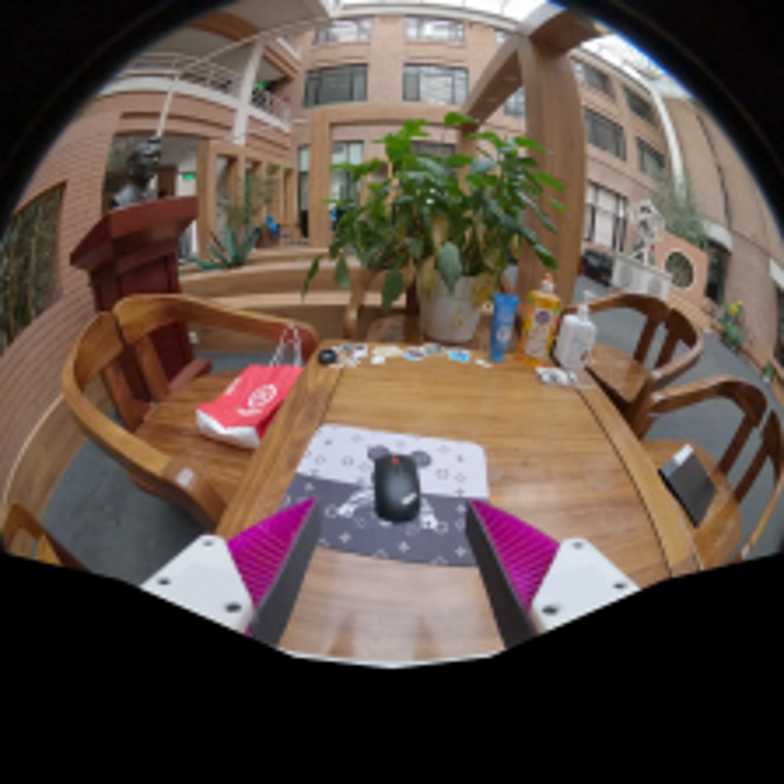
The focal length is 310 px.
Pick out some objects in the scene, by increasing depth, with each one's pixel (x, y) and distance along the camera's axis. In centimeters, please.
- black computer mouse: [397, 498], 33.6 cm
- gray mouse pad: [334, 470], 39.8 cm
- blue tube: [505, 306], 62.7 cm
- wooden chair: [159, 446], 62.8 cm
- white pump bottle: [575, 344], 64.3 cm
- orange bottle: [537, 341], 65.1 cm
- red shopping bag: [246, 407], 72.9 cm
- potted green plant: [446, 229], 93.7 cm
- wooden chair: [621, 376], 102.8 cm

